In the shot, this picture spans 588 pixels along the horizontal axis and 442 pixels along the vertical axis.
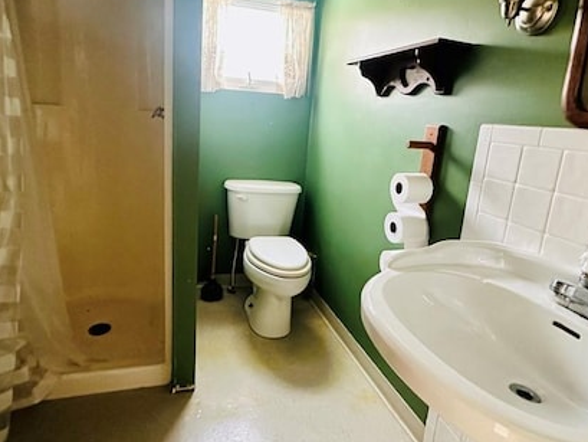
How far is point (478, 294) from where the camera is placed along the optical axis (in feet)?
3.19

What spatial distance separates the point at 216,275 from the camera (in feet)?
8.18

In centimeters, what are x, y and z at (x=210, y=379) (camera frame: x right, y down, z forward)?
(-39, 72, 170)

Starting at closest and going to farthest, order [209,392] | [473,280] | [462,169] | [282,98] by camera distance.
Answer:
[473,280] < [462,169] < [209,392] < [282,98]

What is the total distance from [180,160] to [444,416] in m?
1.12

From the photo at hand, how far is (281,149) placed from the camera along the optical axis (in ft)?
7.85

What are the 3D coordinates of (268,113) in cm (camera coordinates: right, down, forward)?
(-18, -71, 228)

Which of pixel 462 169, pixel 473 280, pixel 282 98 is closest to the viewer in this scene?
pixel 473 280

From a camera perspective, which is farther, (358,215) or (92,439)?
(358,215)

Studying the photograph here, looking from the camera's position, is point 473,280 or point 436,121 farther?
point 436,121

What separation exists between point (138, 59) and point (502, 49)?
5.40 feet

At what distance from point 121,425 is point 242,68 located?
1.92 m

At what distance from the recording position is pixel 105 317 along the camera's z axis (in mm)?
1884

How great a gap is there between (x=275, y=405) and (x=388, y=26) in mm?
1753

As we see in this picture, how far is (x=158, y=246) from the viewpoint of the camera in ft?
6.69

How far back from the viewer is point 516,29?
3.46ft

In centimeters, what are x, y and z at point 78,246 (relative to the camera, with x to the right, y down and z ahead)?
(-121, 14, 195)

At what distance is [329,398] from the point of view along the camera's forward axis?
1691 millimetres

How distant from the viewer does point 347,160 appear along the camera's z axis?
1.99 m

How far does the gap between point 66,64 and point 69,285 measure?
46.5 inches

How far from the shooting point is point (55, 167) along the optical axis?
1.81 meters

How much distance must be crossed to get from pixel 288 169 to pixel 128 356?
4.76 feet

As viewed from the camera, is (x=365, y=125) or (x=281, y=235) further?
(x=281, y=235)
